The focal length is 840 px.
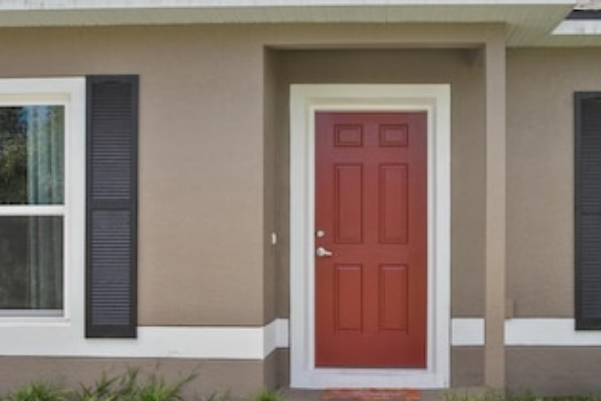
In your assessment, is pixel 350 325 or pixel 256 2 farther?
pixel 350 325

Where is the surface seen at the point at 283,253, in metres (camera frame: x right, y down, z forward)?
(-0.13, 0.41, 6.44)

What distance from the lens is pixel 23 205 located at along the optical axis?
20.0ft

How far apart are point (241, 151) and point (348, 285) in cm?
149

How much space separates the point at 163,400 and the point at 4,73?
252 centimetres

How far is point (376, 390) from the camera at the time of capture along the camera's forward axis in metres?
6.13

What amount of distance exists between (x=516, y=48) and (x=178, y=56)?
247cm

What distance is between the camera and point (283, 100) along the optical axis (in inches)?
256

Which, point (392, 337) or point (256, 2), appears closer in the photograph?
point (256, 2)

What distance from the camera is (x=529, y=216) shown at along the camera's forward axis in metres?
6.18

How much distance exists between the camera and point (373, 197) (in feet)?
21.5

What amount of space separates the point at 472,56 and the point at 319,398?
280 centimetres

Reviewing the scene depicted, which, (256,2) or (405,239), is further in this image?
(405,239)

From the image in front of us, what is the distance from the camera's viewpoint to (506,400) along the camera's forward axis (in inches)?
223

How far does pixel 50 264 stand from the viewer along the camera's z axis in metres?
6.09

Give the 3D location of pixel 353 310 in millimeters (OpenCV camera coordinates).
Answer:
(423, 864, 6531)

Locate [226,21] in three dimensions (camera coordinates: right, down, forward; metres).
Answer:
(-0.49, -1.19, 5.77)

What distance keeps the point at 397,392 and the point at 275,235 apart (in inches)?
58.9

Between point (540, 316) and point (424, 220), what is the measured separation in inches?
45.2

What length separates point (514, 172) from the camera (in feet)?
20.4

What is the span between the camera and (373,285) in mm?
6525
